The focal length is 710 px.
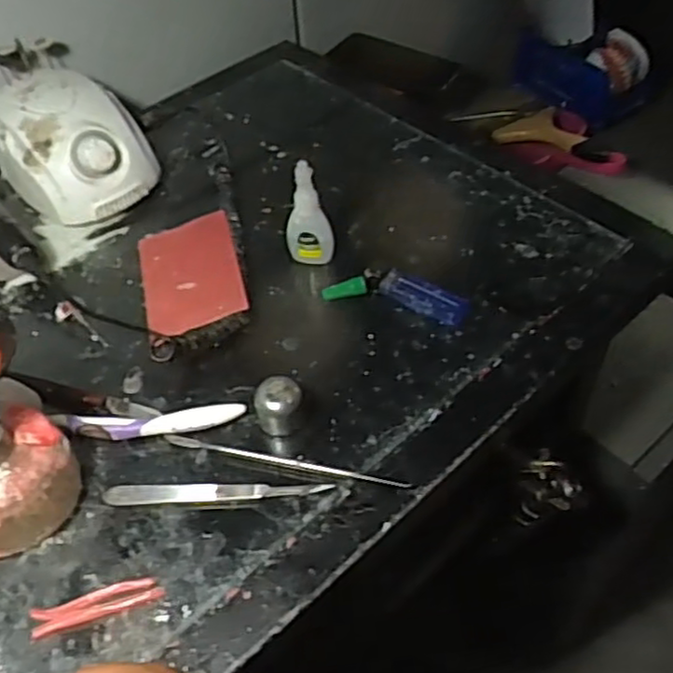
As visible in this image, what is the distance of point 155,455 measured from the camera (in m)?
0.46

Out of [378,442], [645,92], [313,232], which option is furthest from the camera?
[645,92]

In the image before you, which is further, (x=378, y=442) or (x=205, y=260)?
(x=205, y=260)

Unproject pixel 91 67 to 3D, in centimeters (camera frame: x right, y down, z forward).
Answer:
(-23.3, -25.6, 67.3)

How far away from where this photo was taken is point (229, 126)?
681 mm

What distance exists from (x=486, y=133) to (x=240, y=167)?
14.93 inches

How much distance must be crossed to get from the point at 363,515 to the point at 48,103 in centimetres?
42.1

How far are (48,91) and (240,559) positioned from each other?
1.383ft

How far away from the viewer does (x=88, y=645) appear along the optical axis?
0.38 metres

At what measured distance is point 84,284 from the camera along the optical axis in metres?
0.55

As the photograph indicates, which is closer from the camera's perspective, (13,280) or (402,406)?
(402,406)

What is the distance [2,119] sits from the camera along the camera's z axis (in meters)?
0.58

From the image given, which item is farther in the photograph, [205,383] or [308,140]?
[308,140]

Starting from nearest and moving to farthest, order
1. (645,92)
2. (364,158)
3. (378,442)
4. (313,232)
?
(378,442), (313,232), (364,158), (645,92)

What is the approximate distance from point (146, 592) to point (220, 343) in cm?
17.8

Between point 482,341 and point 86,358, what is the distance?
0.925 feet

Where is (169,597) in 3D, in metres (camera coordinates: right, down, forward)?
(-0.093, 0.144, 0.392)

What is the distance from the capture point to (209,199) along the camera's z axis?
59.6 centimetres

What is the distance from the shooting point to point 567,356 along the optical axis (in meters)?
0.48

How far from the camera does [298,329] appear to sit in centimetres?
51.5

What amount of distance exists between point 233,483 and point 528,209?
32.5 centimetres

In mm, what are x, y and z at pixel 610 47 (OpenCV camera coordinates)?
(331, -350, 856)

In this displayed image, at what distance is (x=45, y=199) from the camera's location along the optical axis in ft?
1.89
